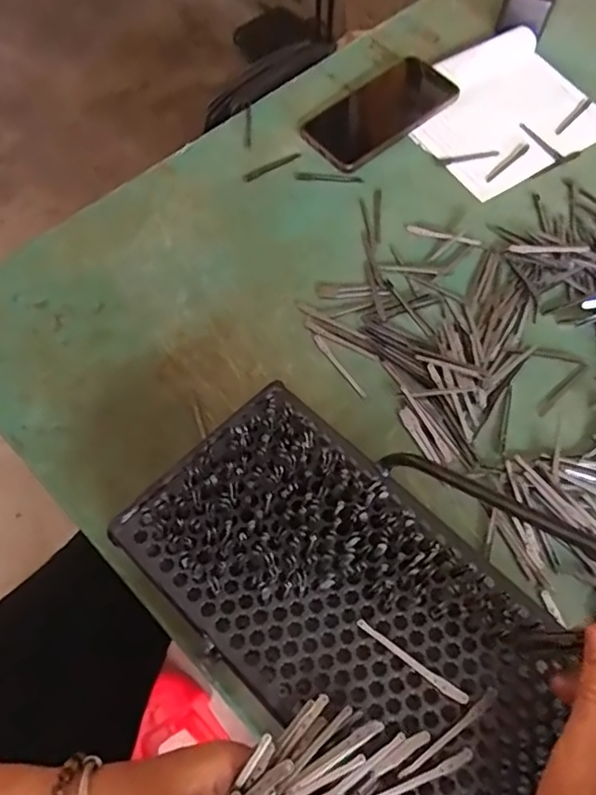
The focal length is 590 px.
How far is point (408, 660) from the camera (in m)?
0.320
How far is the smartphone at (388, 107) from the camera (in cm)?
60.7
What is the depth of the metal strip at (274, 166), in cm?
58.3
